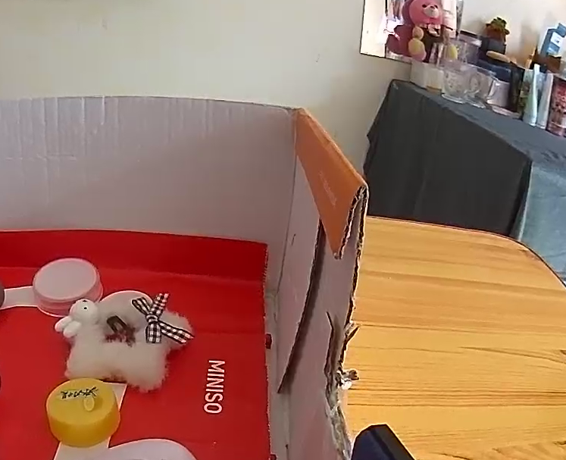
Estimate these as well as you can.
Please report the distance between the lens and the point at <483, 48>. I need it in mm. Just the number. 1143
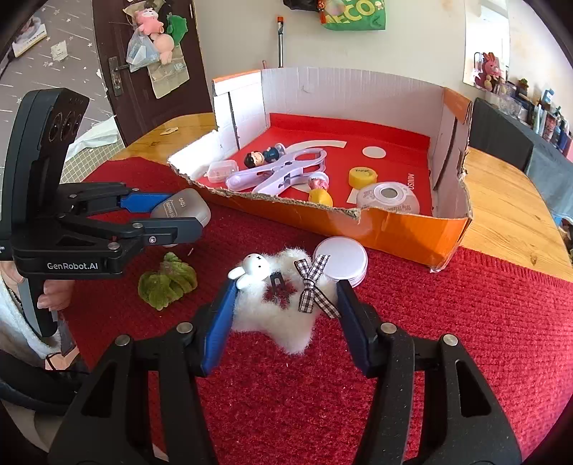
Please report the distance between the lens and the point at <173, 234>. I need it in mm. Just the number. 137
